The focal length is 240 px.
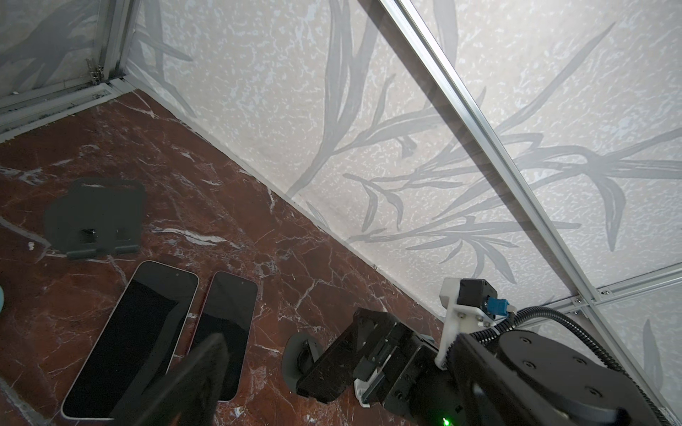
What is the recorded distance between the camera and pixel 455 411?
19.0cm

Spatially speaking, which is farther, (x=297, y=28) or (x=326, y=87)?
(x=326, y=87)

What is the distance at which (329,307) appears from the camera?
1.597 feet

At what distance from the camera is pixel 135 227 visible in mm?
280

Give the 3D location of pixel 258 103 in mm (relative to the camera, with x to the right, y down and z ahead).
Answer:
(-161, -200, 471)

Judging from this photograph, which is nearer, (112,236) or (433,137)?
(112,236)

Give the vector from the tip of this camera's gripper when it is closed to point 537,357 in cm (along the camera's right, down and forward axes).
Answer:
(12.2, 3.3, 5.3)

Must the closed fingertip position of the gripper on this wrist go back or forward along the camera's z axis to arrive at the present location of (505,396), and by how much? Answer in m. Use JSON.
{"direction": "back", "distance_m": 0.029}

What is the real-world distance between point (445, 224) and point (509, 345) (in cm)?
48.7

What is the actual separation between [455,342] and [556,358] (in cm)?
10.9

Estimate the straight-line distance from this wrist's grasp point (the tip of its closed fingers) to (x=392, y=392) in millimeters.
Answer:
165

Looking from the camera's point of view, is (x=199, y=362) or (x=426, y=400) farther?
(x=426, y=400)

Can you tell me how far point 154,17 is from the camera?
398 mm

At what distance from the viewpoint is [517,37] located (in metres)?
0.37

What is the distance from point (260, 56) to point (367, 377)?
1.568 feet

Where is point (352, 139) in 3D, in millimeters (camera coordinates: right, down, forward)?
(27, -142, 499)

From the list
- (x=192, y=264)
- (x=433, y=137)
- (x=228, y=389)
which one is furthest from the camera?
(x=433, y=137)

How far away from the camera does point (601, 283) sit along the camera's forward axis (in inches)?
26.63

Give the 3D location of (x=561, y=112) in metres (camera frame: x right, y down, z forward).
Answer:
(0.400, -0.168, 0.431)

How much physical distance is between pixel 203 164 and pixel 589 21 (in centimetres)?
65.8

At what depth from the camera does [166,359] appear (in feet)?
0.89

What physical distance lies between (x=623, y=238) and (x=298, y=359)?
0.80m

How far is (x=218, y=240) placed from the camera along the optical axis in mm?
393

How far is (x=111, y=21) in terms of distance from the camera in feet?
1.24

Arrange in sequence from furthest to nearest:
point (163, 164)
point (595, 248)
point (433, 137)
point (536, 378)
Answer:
1. point (595, 248)
2. point (433, 137)
3. point (163, 164)
4. point (536, 378)

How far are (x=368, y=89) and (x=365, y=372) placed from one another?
0.41 m

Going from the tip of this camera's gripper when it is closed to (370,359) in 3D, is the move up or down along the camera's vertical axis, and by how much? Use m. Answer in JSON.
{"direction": "down", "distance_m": 0.082}
